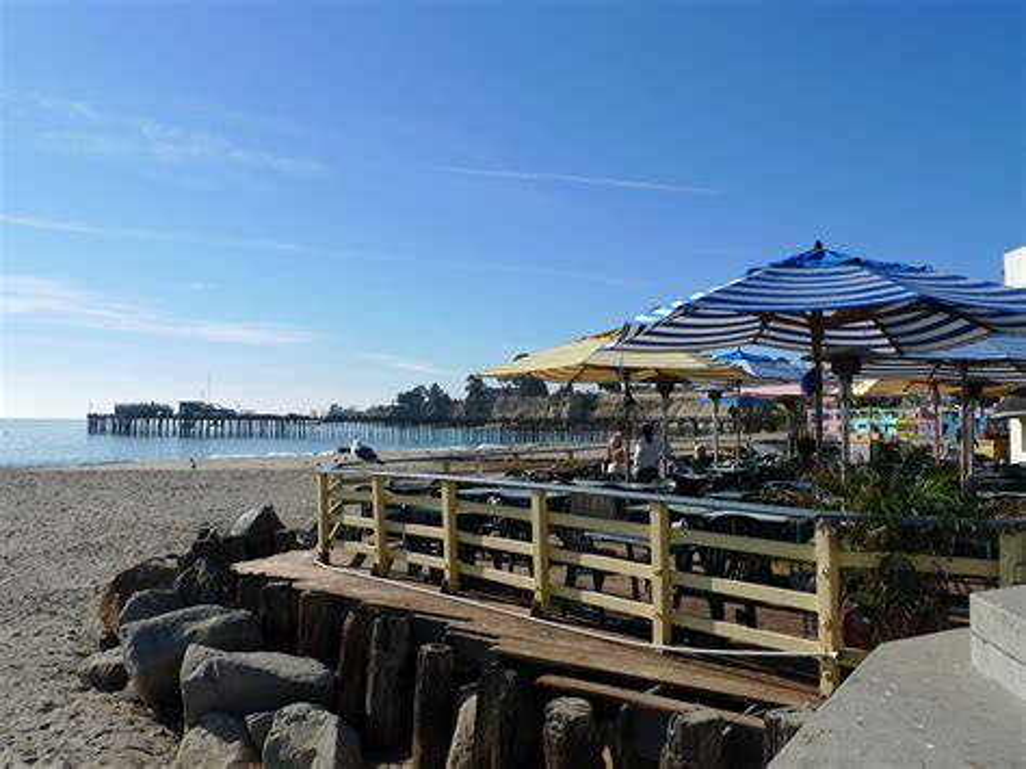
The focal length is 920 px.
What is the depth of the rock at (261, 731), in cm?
623.4
